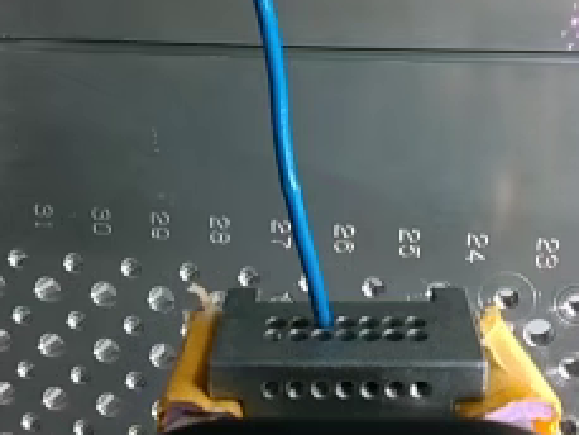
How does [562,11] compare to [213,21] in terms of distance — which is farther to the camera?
[213,21]

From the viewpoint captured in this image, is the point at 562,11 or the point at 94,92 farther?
the point at 94,92

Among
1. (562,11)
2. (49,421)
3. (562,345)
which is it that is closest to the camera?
(562,11)

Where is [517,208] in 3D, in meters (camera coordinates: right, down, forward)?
(0.066, -0.003, 0.217)

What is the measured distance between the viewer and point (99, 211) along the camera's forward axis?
9.81 inches

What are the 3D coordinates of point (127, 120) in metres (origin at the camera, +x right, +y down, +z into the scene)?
(-0.050, -0.030, 0.240)

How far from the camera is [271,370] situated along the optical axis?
11.1 centimetres

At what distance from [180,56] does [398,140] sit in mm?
70

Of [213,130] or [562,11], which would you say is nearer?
[562,11]

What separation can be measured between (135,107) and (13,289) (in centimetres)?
7.9

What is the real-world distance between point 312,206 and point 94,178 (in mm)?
71

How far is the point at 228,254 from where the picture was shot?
242 millimetres

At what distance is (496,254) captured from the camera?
221 millimetres

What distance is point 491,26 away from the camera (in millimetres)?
207

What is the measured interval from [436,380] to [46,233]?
0.18m

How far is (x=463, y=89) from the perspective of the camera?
21.3 centimetres

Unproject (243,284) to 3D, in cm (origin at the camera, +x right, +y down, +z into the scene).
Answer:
(-1.4, 2.1, 24.3)

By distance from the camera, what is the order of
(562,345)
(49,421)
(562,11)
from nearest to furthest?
(562,11) < (562,345) < (49,421)

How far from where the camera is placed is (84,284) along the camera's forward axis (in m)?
0.26

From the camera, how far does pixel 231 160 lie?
0.23m

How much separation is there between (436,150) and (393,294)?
4.7 cm

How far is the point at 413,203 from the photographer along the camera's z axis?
0.734 feet
